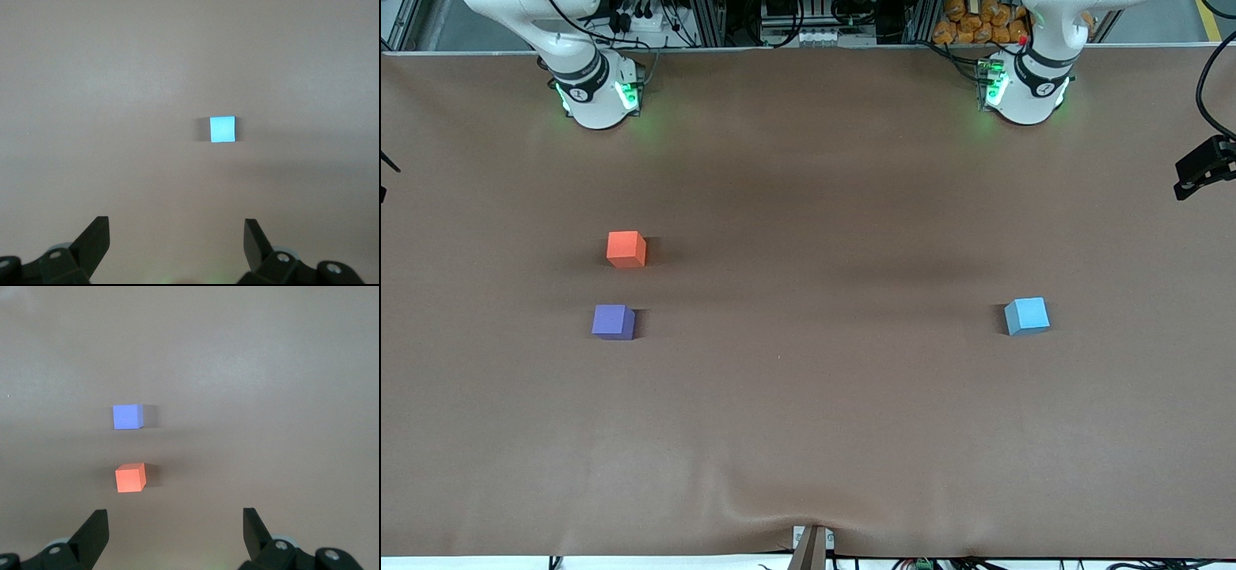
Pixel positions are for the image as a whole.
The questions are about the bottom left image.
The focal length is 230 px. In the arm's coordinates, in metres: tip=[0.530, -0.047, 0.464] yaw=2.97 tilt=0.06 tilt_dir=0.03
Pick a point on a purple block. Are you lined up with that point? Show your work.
Purple block: at (127, 416)
Where the gripper would land: (195, 429)
Offset right in the picture ≈ -0.163 m
Offset up in the picture ≈ 0.040 m
Picture right, in the arm's axes = (cos(yaw), sin(yaw)) = (cos(2.97), sin(2.97)) = (-0.985, 0.171)
Picture up, in the arm's axes = (-sin(yaw), cos(yaw)) = (-0.171, -0.985)
Move = offset right × picture right + offset up × picture up = -0.163 × (-0.985, 0.171) + 0.040 × (-0.171, -0.985) = (0.154, -0.067) m
New position = tip + move = (0.530, -0.047) + (0.154, -0.067) = (0.684, -0.114) m
Distance to move = √(0.154² + (-0.067)²) = 0.168 m
Lined up (within 0.02 m)? 0.168 ≥ 0.02, so no
